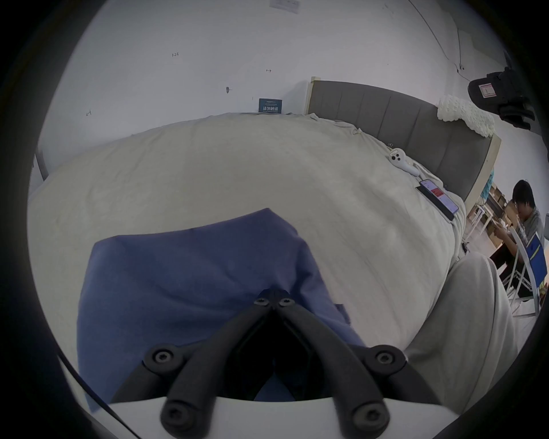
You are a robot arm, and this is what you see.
The surface at 182,315 appears at a camera distance of 0.105 m.
The range from the camera to the surface at 382,226 is 0.220 m.
A string stretched from the surface at 203,205 to the surface at 302,140 would measure 0.381 m.
Going straight from the surface at 182,315 to the surface at 382,226 covers 0.280 m.
